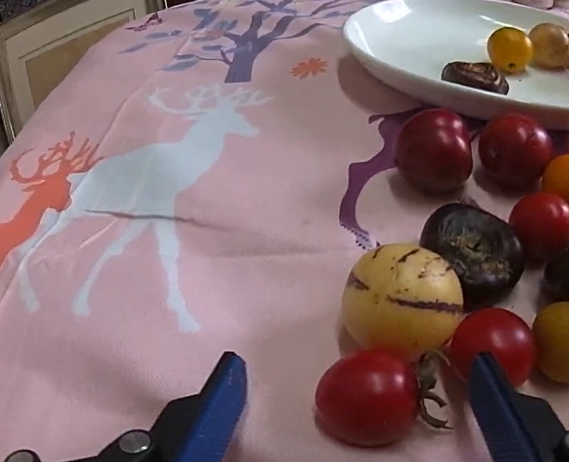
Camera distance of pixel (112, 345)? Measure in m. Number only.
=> 0.151
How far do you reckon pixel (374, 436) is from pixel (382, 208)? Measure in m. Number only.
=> 0.116
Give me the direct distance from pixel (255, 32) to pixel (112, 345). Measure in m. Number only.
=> 0.395
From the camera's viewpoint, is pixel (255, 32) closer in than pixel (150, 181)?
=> Nope
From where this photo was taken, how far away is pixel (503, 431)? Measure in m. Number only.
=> 0.076
